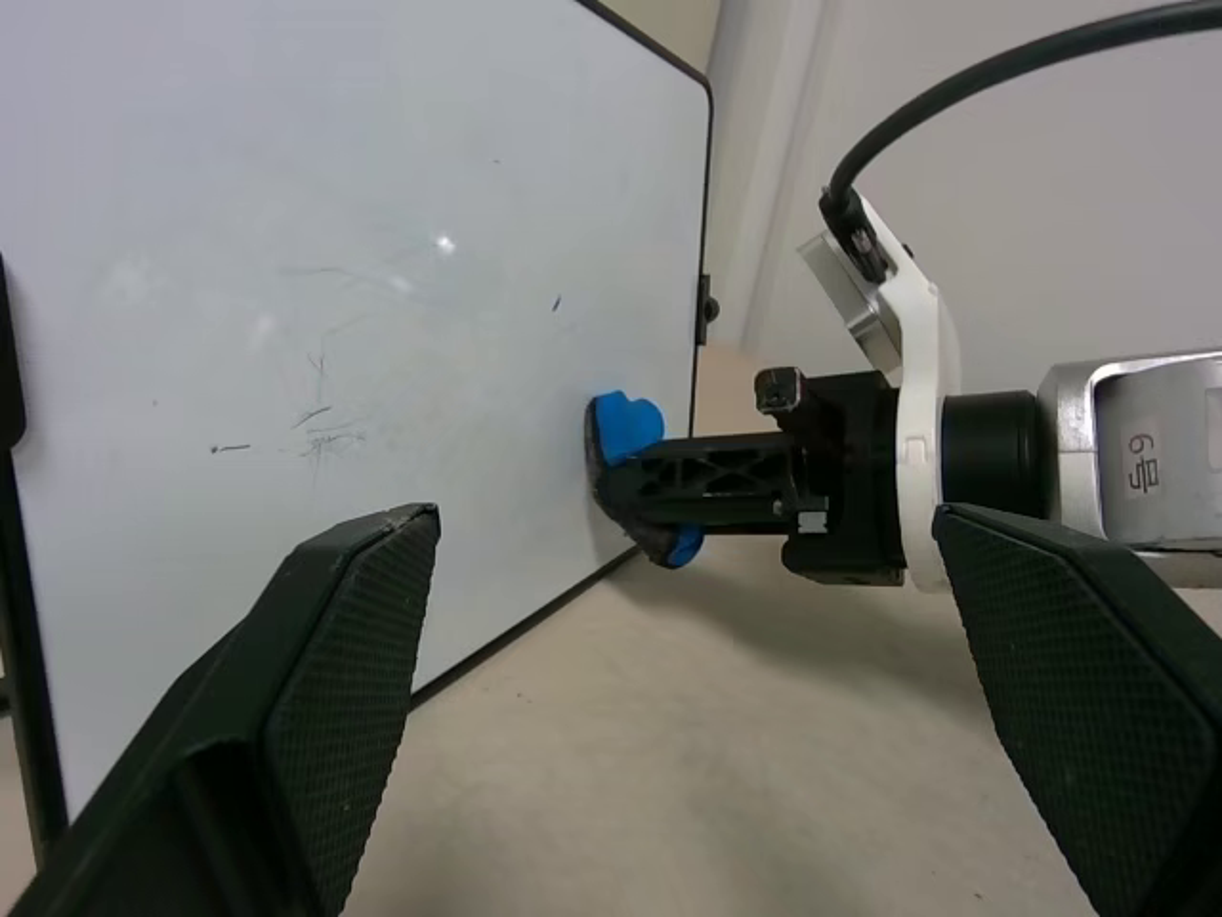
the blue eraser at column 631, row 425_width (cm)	2.1
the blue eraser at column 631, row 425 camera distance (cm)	25.4
